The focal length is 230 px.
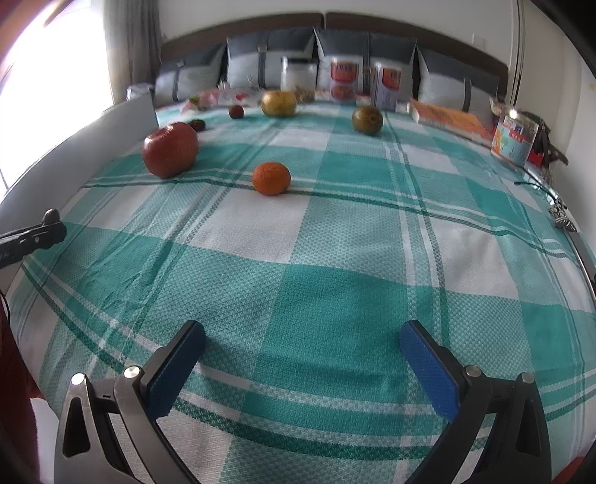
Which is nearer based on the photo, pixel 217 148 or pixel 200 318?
pixel 200 318

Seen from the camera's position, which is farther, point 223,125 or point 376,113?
point 223,125

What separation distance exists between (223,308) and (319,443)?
0.276ft

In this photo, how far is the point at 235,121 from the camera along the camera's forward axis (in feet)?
1.159

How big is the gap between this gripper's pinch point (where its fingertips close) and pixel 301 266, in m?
0.031

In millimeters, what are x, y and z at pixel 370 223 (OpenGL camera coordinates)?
(51, 24, -163)

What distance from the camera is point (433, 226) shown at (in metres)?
0.162

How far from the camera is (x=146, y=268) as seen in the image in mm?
134

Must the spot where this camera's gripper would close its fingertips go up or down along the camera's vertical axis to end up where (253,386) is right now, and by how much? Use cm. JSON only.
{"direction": "down", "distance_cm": 2.3}

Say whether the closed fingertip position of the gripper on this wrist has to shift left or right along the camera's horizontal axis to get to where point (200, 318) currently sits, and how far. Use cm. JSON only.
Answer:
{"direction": "left", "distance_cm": 5.6}

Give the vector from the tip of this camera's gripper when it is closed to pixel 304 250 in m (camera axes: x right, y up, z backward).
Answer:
(0.001, 0.040, -0.016)

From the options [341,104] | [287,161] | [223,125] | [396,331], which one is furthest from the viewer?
[341,104]

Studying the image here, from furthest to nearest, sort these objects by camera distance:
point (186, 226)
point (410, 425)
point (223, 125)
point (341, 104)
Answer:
point (341, 104) → point (223, 125) → point (186, 226) → point (410, 425)

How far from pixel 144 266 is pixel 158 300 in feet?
0.118

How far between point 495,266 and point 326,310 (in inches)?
5.71

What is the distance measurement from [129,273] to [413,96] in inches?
57.26

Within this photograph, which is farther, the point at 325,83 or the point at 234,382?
the point at 325,83

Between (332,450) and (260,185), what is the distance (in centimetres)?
18.3

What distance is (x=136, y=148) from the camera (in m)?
0.321

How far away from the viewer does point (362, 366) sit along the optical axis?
0.097 meters

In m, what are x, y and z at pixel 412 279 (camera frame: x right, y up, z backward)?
(0.069, -0.015, -0.129)

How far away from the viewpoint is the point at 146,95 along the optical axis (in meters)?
0.322

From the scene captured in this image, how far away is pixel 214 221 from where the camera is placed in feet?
0.540

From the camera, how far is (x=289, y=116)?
355 mm

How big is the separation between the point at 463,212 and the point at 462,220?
15 millimetres

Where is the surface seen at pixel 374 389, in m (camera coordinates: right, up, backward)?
(0.033, -0.062, -0.089)

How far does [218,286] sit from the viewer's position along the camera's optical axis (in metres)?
0.127
